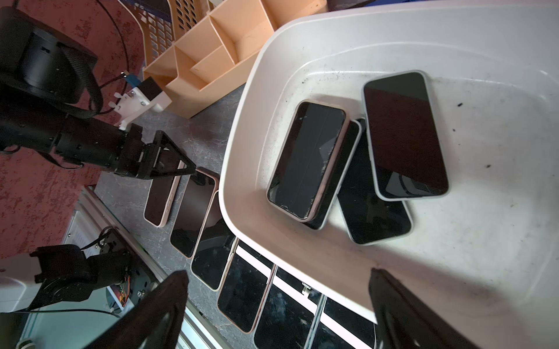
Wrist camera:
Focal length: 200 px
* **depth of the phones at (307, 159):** 27.4 cm
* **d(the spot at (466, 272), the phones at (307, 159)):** 20.9 cm
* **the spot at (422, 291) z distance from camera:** 21.5 cm
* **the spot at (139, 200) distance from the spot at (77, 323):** 34.9 cm
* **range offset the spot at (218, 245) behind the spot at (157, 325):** 26.6 cm
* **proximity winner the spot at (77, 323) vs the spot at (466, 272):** the spot at (466, 272)
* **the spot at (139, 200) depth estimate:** 46.6 cm
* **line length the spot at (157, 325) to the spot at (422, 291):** 25.8 cm
